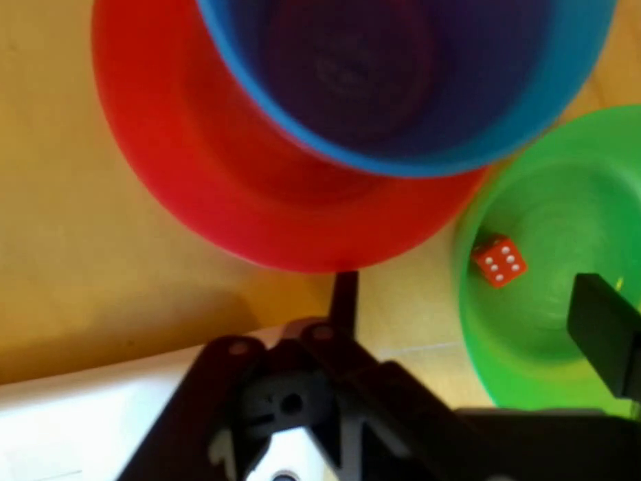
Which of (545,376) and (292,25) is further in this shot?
(545,376)

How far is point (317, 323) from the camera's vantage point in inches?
4.81

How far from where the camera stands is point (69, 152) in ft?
0.614

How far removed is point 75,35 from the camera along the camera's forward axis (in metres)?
0.183

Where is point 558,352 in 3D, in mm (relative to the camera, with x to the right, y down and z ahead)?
(103, 48, 208)

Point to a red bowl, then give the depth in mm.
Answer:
[258,222], 174 mm

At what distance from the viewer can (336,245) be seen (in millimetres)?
162

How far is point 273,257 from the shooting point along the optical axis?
152 mm

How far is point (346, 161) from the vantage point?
9.1 centimetres

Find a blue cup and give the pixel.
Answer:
(409,155)

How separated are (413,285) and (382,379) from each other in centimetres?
11.0

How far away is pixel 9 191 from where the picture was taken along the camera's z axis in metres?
0.188

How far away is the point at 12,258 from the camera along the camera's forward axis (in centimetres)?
19.0

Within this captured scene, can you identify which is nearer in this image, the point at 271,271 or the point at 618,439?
the point at 618,439

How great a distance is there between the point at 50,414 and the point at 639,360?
17.7 centimetres

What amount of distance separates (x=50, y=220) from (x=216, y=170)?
0.061 metres

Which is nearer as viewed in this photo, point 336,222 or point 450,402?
point 336,222

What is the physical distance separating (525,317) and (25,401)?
185 millimetres

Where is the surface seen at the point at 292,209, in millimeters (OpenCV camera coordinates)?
(-10, -11, 191)
